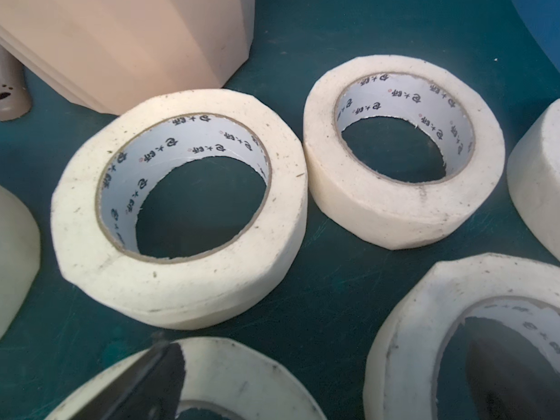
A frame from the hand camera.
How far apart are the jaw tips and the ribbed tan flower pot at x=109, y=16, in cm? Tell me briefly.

Around 17.7 centimeters, I'd say.

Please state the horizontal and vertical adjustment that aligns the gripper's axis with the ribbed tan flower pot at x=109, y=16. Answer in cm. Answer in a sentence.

The gripper should go 10.4 centimeters to the left and 9.4 centimeters up.

